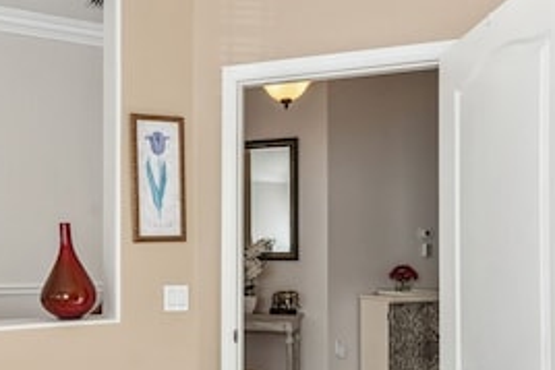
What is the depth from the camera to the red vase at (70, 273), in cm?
257.0
